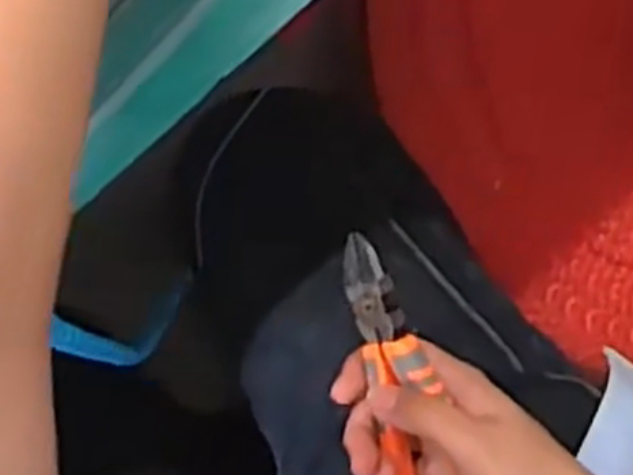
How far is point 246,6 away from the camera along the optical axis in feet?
1.214

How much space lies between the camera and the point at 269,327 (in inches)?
21.56

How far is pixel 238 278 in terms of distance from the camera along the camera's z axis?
1.873 feet

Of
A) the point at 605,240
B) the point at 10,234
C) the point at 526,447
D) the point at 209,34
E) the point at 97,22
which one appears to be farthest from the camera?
the point at 605,240

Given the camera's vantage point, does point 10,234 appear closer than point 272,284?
Yes

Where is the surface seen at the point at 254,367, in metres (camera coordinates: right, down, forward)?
(-0.031, 0.067, 0.559)

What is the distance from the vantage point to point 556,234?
2.675 ft

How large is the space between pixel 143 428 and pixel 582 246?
14.50 inches

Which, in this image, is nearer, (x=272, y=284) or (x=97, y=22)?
(x=97, y=22)

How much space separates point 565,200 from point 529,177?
3.3 centimetres

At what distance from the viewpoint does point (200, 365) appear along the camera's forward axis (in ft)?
2.120

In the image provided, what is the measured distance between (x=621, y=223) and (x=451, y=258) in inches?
11.77

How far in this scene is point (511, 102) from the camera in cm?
83.4

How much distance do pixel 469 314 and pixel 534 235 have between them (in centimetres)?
30.3

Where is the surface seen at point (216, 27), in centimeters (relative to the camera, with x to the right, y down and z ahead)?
(-3.2, -6.8, 36.9)

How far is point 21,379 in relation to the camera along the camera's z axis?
0.820 ft

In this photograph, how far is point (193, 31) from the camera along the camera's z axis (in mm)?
368

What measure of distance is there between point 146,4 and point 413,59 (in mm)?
502

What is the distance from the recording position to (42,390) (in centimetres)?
26.3

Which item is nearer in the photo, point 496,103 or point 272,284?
point 272,284

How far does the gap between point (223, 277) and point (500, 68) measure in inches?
14.13

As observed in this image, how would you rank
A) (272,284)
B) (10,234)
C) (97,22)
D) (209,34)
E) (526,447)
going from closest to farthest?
(10,234)
(97,22)
(209,34)
(526,447)
(272,284)

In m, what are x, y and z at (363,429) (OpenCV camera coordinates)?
(0.020, 0.084, 0.469)
